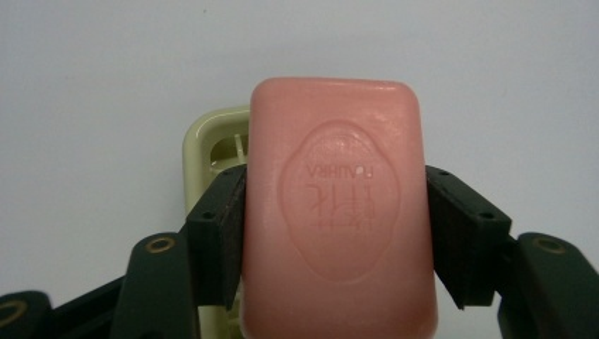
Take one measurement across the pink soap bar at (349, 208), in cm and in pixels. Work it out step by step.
Real size ~ 4.6 cm
Edge pixels: (246, 208), (427, 208)
Size in the image = 427 - 246 = 181 px
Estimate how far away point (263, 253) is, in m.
0.072
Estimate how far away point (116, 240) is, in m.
0.157
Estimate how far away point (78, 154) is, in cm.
17.4
